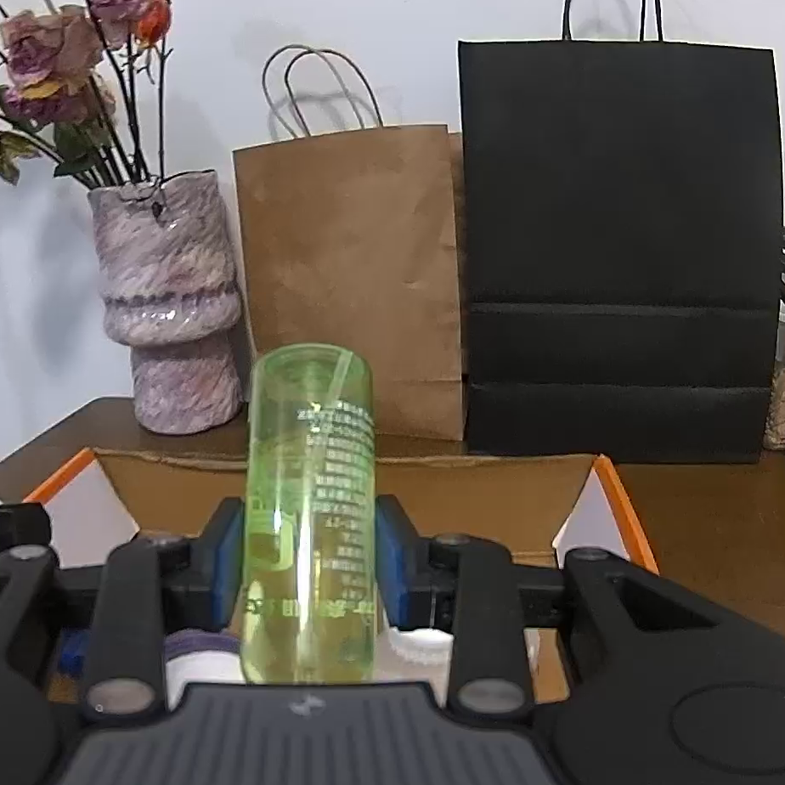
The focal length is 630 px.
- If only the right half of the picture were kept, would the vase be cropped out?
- yes
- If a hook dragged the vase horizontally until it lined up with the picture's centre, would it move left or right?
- right
